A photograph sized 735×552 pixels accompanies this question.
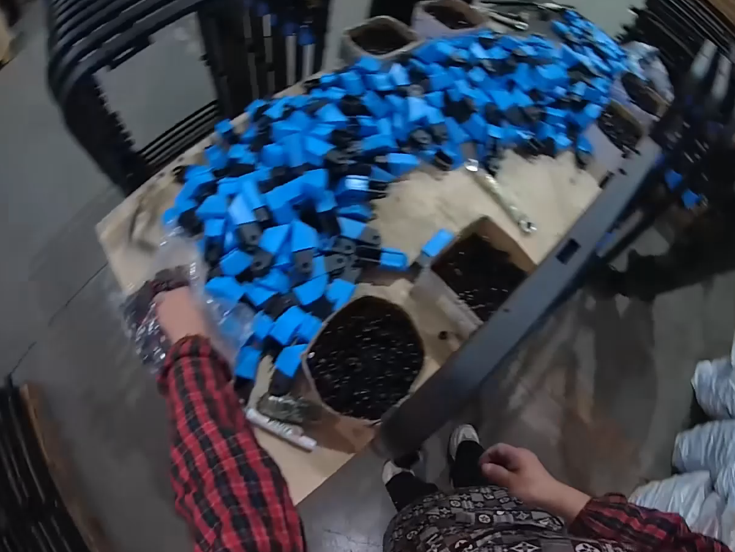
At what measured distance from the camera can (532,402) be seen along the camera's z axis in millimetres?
1243

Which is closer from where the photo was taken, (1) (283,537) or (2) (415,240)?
(1) (283,537)

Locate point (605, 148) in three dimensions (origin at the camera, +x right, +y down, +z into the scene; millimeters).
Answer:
(492, -271, 641)

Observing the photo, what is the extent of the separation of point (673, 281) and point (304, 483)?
5.555 feet

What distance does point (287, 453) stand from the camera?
49.4 centimetres

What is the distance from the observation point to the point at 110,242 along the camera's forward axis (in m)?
0.574

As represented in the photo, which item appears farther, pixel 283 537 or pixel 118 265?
pixel 118 265

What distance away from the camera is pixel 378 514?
3.538 feet

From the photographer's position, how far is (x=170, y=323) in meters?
0.496

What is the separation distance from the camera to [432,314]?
567 mm

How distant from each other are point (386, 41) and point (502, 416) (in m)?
1.221

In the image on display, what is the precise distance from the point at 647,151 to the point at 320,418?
1.781 feet

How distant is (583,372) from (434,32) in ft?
4.256

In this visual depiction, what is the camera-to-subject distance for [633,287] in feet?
4.369

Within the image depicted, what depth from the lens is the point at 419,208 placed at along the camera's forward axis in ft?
2.065

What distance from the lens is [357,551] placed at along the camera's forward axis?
3.505ft

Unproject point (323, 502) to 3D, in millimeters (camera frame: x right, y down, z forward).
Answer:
(-187, 873, 1265)

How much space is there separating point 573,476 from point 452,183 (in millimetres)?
1317

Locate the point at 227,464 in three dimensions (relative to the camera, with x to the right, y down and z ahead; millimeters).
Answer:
(-125, 162, 282)

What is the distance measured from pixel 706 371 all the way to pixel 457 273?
5.562 feet
